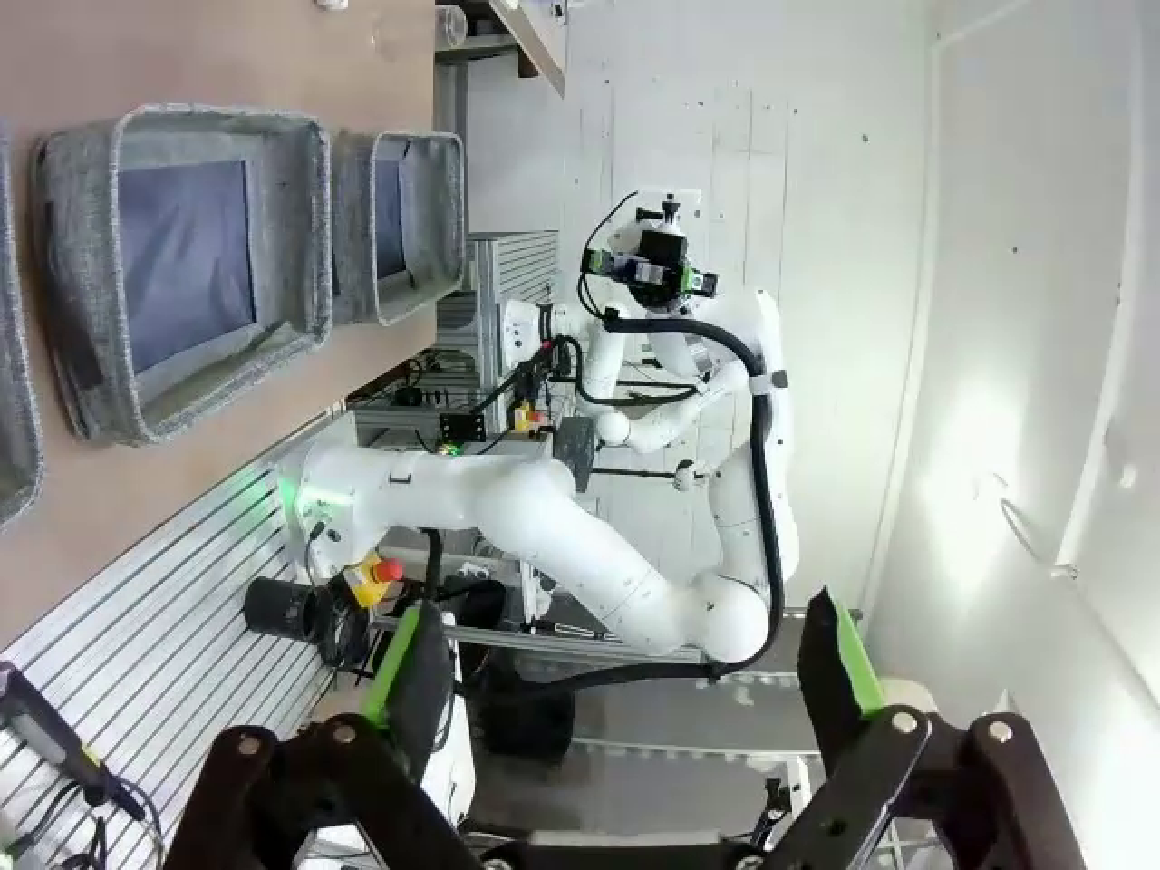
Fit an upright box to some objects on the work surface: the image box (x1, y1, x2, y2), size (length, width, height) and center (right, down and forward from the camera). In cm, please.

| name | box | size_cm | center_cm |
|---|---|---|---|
| gray fabric basket | [34, 105, 332, 444] | [29.0, 22.2, 9.1] | [-29.3, -14.4, 44.2] |

